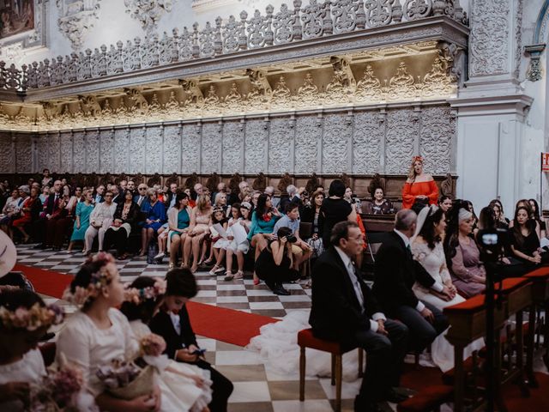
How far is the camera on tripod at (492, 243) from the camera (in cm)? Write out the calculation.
Edges: (492, 227), (492, 261)
Physical size: about 19.1 cm
Size in the image = 261 - 227 = 34 px
Focal length: about 520 px
Distance = focal length * physical size / size in the image = 520 * 19.1 / 34 = 292.1 cm
